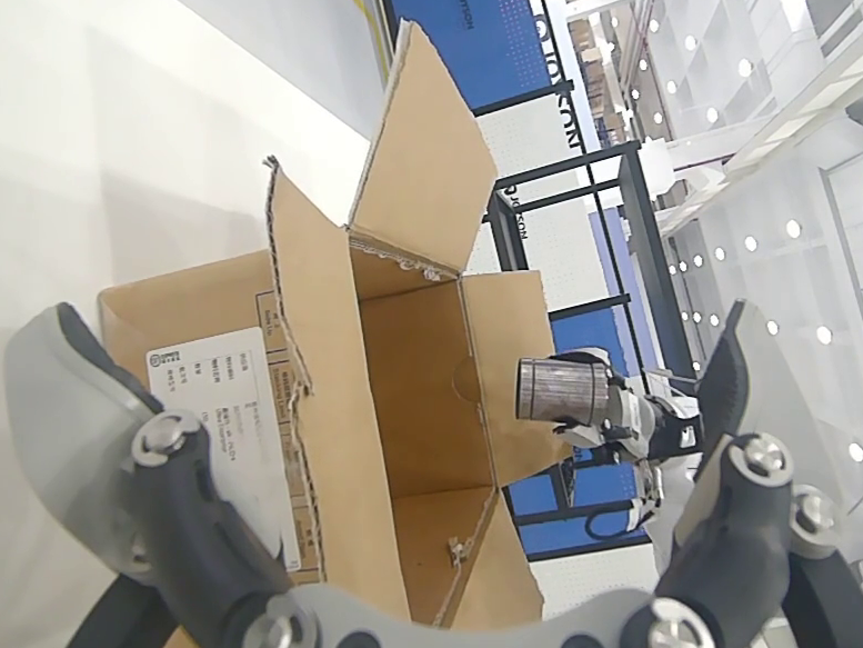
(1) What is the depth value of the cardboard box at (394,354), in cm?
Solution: 58.2 cm.
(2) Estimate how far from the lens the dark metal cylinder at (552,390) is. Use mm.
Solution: 439 mm.
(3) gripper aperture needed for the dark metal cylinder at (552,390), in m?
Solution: 0.052 m.
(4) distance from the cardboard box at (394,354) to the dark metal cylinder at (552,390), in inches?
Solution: 8.2 in.
